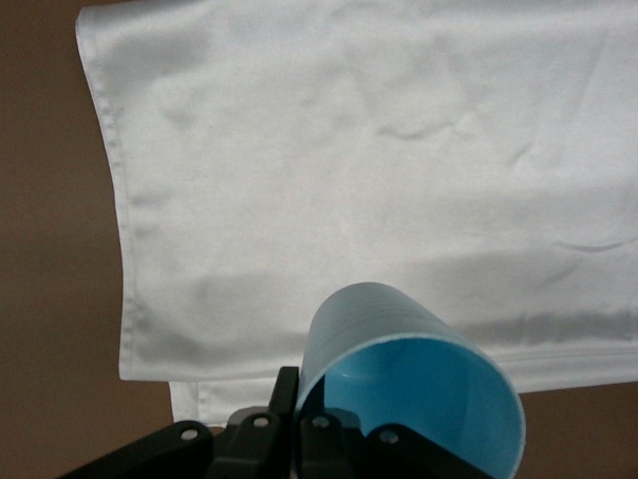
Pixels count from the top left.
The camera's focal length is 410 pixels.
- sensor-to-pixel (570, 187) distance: 338 mm
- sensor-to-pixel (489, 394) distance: 153 mm
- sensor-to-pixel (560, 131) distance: 335 mm
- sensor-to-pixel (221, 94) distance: 339 mm
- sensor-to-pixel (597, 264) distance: 340 mm
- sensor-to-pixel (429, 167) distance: 341 mm
